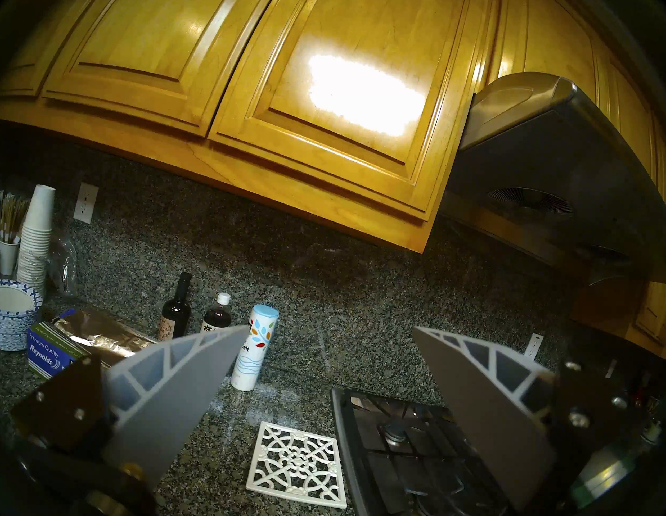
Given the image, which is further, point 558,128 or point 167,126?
point 167,126

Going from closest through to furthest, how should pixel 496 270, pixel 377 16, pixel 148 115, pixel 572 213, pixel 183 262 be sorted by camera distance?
pixel 148 115 → pixel 377 16 → pixel 572 213 → pixel 183 262 → pixel 496 270

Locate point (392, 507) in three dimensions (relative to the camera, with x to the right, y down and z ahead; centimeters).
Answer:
(10.4, 43.6, 37.1)

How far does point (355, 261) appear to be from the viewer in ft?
2.507

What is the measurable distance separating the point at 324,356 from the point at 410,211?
0.533 m

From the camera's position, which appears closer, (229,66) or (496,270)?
(229,66)

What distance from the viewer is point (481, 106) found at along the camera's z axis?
43.3 centimetres

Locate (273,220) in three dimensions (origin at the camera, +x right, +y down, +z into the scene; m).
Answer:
(-0.168, -0.105, 0.717)

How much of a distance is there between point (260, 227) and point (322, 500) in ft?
2.068

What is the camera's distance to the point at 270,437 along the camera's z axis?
18.62 inches

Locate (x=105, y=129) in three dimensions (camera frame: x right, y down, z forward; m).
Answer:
(-0.415, -0.235, 0.382)

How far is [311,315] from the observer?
765 millimetres

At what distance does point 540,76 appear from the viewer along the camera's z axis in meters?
0.305

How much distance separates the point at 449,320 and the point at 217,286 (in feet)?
2.430

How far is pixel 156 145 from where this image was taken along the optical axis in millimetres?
403

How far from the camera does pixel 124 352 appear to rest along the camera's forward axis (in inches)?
21.25

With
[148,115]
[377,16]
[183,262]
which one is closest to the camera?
[148,115]

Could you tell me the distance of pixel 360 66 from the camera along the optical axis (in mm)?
415

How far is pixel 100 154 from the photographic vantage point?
0.622 meters

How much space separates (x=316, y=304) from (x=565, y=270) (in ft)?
2.969

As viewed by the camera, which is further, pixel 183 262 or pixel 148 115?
pixel 183 262

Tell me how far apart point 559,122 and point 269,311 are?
0.659 meters

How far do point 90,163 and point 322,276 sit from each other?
777 mm
